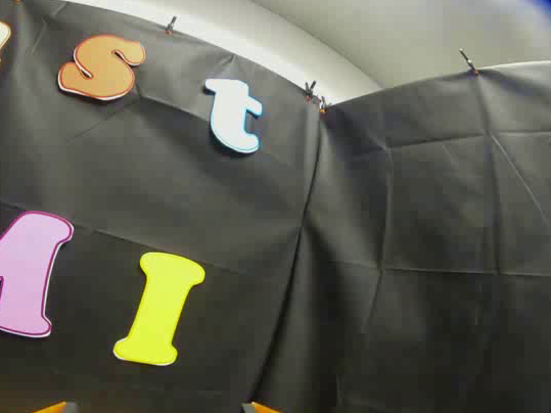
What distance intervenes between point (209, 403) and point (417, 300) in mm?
622

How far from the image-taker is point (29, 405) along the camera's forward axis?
1.578ft

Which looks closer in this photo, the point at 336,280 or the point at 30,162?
the point at 30,162

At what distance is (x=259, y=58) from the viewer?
3.735 feet

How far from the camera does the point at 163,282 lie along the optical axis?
2.291ft

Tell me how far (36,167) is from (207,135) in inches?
17.74

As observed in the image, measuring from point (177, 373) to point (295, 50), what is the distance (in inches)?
56.00

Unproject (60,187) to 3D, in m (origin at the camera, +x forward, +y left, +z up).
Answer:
(0.622, 0.473, 0.065)

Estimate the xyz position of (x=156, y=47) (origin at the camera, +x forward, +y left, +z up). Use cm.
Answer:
(87.1, 30.9, 58.0)

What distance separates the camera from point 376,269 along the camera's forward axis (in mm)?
780

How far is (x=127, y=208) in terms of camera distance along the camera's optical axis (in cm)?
70.0

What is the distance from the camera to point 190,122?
0.842m

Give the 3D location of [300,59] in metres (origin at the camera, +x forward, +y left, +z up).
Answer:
(1.284, -0.160, 0.705)

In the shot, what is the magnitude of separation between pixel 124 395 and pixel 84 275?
36.7 centimetres

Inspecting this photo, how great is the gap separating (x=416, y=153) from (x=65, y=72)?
95.7 centimetres

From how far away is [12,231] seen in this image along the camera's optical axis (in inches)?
21.18

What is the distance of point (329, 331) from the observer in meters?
0.780

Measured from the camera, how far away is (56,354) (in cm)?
54.4

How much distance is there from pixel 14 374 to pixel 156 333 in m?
0.384
